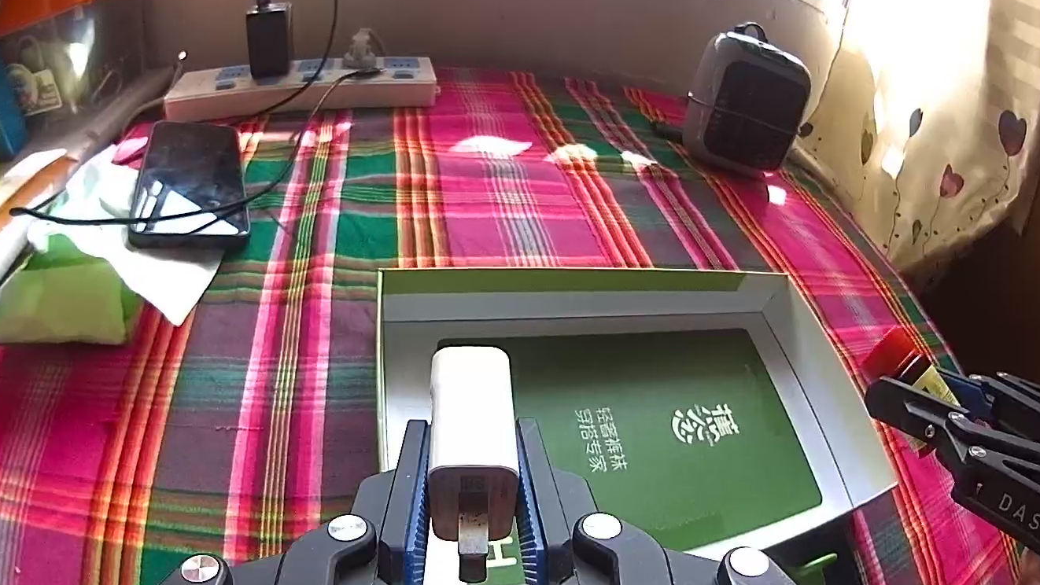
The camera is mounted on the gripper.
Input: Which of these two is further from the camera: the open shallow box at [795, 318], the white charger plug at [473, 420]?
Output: open shallow box
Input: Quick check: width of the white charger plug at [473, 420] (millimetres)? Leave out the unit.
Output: 18
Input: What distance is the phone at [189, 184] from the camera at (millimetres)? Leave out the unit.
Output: 269
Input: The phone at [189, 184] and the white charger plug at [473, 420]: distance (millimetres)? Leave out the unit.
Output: 266
